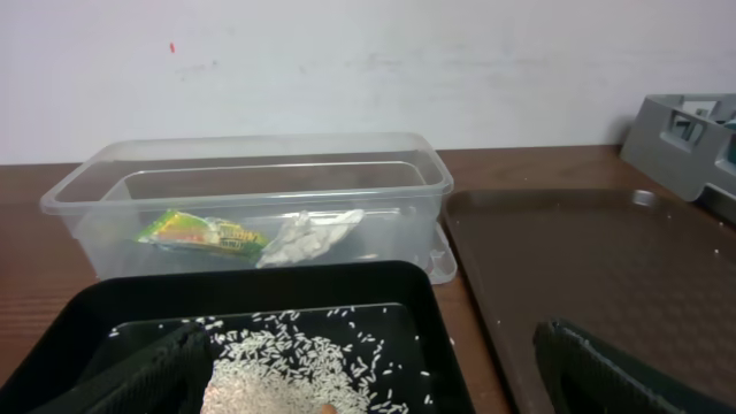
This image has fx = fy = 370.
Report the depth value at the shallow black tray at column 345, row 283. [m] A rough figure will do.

about 0.31 metres

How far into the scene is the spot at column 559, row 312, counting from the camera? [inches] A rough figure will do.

about 13 inches

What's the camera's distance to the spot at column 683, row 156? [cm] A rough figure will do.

about 50 centimetres

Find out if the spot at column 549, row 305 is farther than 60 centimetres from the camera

no

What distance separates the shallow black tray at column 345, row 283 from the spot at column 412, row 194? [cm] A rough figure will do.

about 9 centimetres

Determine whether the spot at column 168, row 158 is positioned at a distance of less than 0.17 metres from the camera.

no

